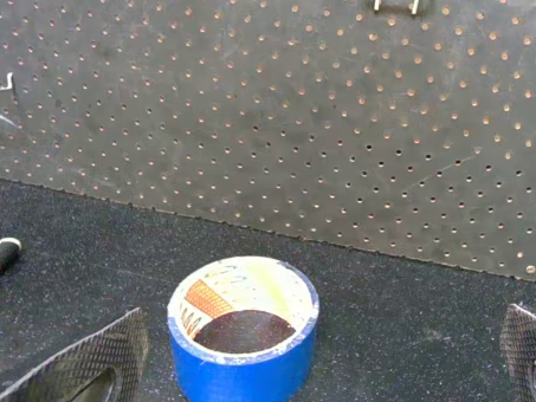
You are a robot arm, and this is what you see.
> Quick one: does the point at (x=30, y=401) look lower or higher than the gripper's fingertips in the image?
lower
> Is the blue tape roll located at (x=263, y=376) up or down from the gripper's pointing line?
down
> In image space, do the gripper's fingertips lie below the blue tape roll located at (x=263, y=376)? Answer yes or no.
no
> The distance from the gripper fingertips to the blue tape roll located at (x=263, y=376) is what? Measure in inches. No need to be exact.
approx. 5in
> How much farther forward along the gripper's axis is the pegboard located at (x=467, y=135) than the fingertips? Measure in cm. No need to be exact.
approx. 23cm
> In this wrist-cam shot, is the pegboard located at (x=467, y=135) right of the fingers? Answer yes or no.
yes
